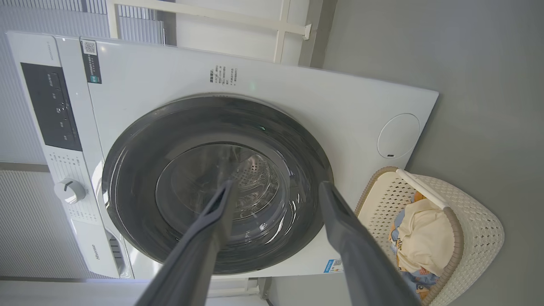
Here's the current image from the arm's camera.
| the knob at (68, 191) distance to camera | 41 centimeters. |
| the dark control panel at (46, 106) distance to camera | 35 centimeters. |
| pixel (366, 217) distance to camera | 50 centimeters. |
